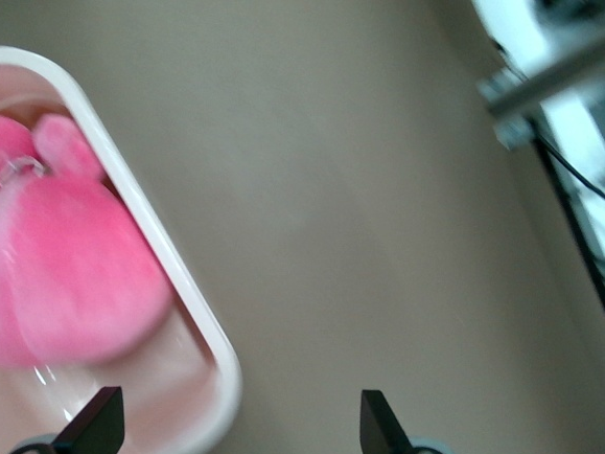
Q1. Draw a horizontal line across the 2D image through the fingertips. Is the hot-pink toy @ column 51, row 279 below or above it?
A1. above

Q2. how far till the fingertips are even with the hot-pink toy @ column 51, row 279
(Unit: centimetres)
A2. approx. 13.9 centimetres

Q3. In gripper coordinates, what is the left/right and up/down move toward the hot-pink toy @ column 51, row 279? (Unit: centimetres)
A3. 15.2 centimetres left and 2.4 centimetres up

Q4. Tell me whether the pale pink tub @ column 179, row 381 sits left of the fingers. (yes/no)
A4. yes

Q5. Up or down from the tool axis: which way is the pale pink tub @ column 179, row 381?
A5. down

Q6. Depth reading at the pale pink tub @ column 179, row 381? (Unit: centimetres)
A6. approx. 40.3 centimetres

